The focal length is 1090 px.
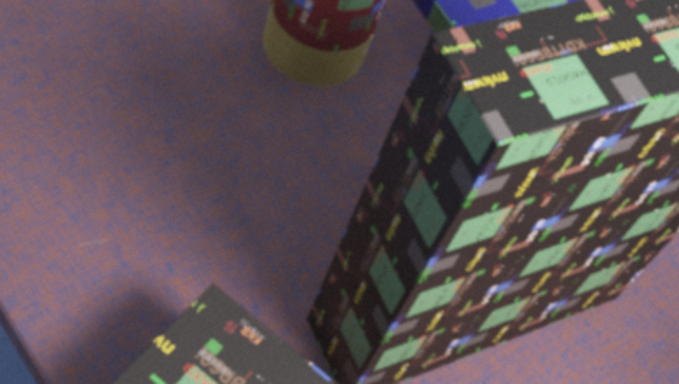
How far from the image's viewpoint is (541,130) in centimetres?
43.0

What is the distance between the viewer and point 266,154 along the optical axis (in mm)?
735

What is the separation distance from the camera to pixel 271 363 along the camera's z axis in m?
0.58

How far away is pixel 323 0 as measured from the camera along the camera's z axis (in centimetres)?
69.9

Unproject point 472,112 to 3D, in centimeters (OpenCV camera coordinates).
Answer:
(5.3, -3.2, 43.3)

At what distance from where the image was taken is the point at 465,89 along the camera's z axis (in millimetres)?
433

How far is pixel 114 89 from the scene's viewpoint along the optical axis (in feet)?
2.42

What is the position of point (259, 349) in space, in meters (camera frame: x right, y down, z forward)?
(-0.043, 0.084, 0.587)

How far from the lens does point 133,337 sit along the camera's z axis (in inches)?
25.51

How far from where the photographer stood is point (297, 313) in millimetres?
678

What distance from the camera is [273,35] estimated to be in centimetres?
75.9

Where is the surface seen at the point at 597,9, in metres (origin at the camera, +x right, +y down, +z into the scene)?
(0.114, -0.081, 0.473)
